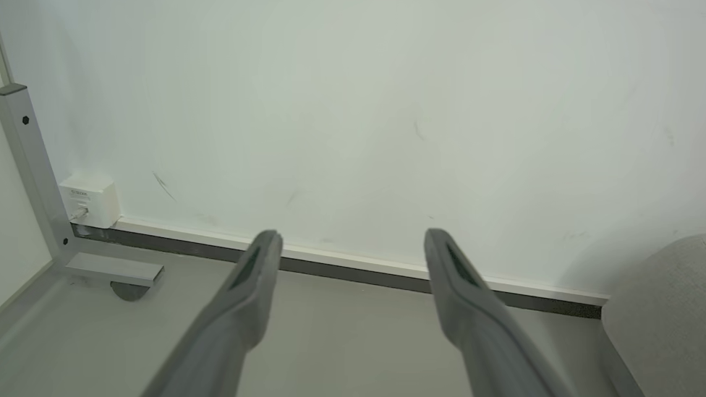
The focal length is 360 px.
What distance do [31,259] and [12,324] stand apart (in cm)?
10.8

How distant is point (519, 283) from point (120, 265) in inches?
30.10

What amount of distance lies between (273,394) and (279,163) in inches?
14.39

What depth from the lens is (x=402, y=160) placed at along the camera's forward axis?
61.6 cm

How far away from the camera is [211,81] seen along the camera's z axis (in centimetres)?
54.8

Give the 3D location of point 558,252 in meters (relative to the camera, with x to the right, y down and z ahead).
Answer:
(0.404, 0.106, 0.714)

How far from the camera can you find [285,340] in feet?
1.99

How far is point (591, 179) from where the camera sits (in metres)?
0.63

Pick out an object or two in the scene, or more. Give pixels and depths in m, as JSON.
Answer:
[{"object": "grey frame leg", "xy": [35, 168], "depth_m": 0.478}, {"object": "white socket box", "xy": [90, 202], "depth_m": 0.628}]

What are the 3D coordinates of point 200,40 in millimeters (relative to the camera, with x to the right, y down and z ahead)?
(-230, -237, 516)

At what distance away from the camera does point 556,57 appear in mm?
520

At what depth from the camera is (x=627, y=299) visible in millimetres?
600

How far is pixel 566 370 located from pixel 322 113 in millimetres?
617

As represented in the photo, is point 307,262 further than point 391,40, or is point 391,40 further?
point 307,262

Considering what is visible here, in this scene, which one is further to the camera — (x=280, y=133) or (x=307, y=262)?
(x=307, y=262)

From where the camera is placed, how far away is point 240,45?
1.704 ft

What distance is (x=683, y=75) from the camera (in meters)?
0.53
